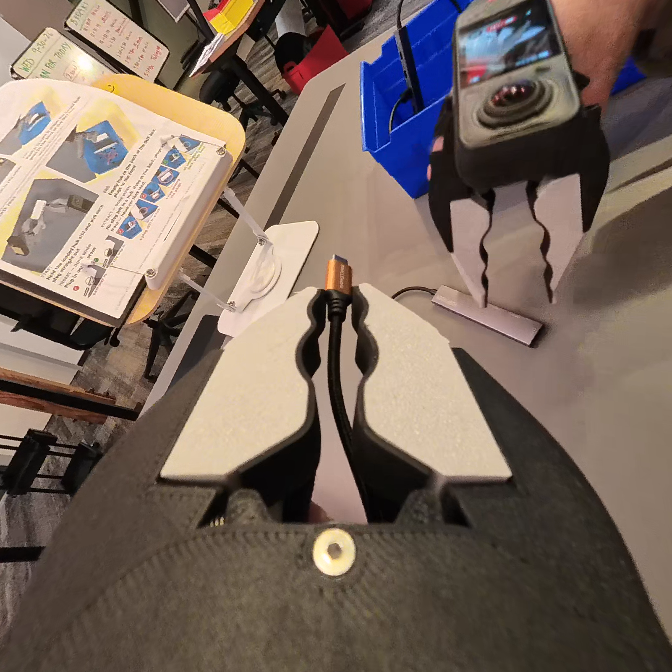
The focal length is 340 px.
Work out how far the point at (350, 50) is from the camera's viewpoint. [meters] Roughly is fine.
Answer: 2.59
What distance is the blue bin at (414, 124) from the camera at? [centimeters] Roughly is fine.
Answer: 33
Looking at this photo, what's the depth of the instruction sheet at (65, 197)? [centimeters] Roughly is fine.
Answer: 43
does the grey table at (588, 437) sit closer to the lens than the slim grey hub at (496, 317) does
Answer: yep
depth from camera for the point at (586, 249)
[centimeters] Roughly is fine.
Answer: 28
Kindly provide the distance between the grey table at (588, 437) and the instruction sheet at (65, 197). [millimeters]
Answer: 609
